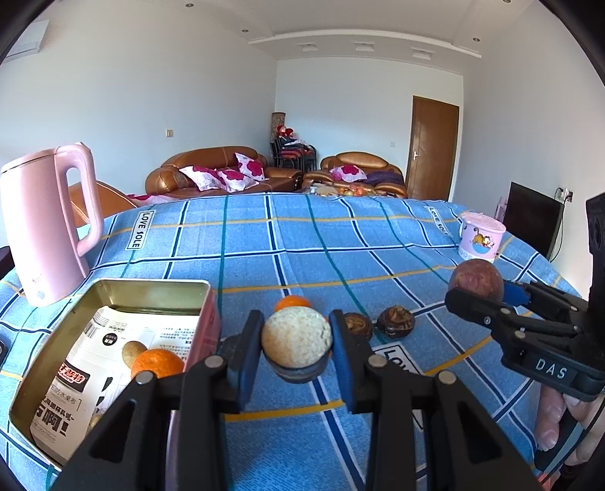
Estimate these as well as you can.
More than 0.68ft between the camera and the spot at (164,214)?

yes

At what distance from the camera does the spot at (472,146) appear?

I'd estimate 9.6ft.

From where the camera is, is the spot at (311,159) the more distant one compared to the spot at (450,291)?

yes

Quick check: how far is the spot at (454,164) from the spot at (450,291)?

Straight line: 14.9ft.

